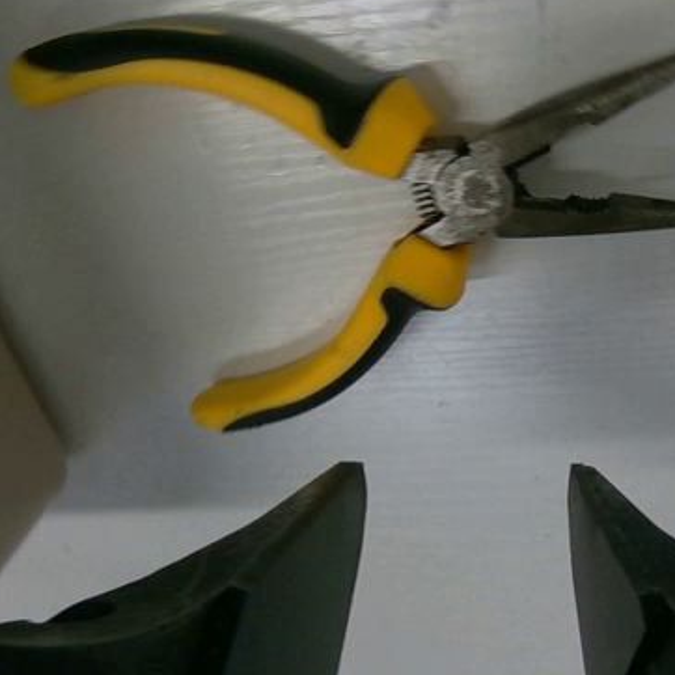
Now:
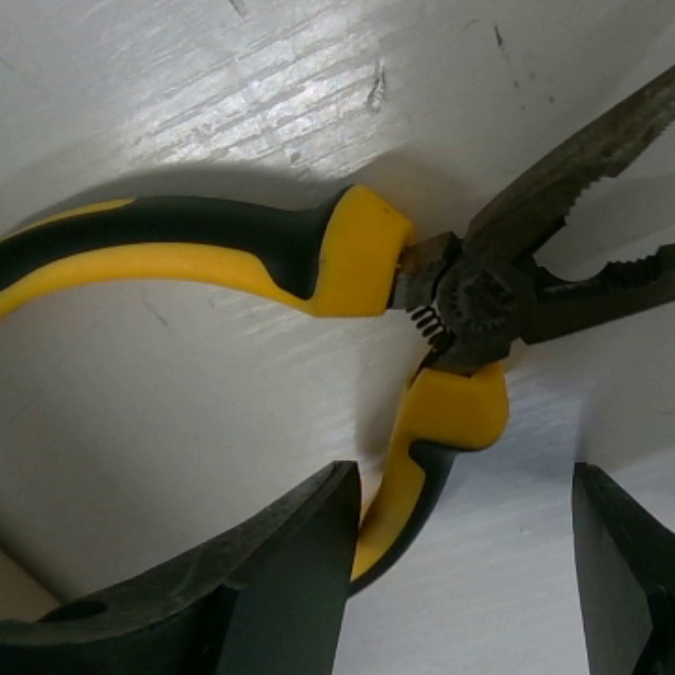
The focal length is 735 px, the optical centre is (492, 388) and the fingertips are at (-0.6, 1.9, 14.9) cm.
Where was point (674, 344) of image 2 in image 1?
[600, 275]
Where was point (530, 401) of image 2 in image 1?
[486, 283]
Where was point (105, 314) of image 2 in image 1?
[162, 121]
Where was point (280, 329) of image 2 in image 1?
[300, 178]
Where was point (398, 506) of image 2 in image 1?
[357, 340]
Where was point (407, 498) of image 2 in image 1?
[366, 336]
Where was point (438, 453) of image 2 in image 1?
[404, 304]
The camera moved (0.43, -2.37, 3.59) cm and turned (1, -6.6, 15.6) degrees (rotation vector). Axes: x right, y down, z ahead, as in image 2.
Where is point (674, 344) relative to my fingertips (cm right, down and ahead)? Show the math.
Match in image 1: (600, 275)
Lens distortion: small
Without the rotation = (600, 275) rotated by (-1, 6.6, -15.6) degrees = (653, 249)
Parallax in y = 249 − 344 = -95 px
Pixels from centre = 249 − 388 = -139 px
Depth = (focal length × move down − pixels from centre × move ahead) ÷ parallax = (735 × (-2.37) − (-139) × 3.59) ÷ (-95) = (-1741.95 − (-499.01)) ÷ (-95) = -1242.94 ÷ (-95) = 13.1 cm
Right of the camera = (x − centre x) × depth ÷ focal length = (674 − 492) × 13.1 ÷ 735 = 3.2 cm
Down from the camera = (y − centre y) × depth ÷ focal length = (344 − 388) × 13.1 ÷ 735 = -0.8 cm
Offset = (right, down, depth) − fingertips = (3.2, -0.8, 13.1) − (-0.6, 1.9, 14.9) = (3.8, -2.7, -1.8) cm
If I closed now, would that point be between the fingertips? no
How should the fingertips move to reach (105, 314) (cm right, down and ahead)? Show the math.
Match in image 1: (162, 121)
Lens distortion: small
Without the rotation = (162, 121) rotated by (-1, 6.6, -15.6) degrees = (206, 230)
Parallax in x = 206 − 105 = 101 px
Pixels from centre = 206 − 492 = -286 px
Depth = (focal length × move right − pixels from centre × move ahead) ÷ parallax = (735 × 0.43 − (-286) × 3.59) ÷ 101 = (316.05 − (-1026.74)) ÷ 101 = 1342.79 ÷ 101 = 13.3 cm
Right of the camera = (x − centre x) × depth ÷ focal length = (105 − 492) × 13.3 ÷ 735 = -7.0 cm
Down from the camera = (y − centre y) × depth ÷ focal length = (314 − 388) × 13.3 ÷ 735 = -1.3 cm
Offset = (right, down, depth) − fingertips = (-7.0, -1.3, 13.3) − (-0.6, 1.9, 14.9) = (-6.4, -3.2, -1.6) cm
If I closed now, would that point be between the fingertips? no
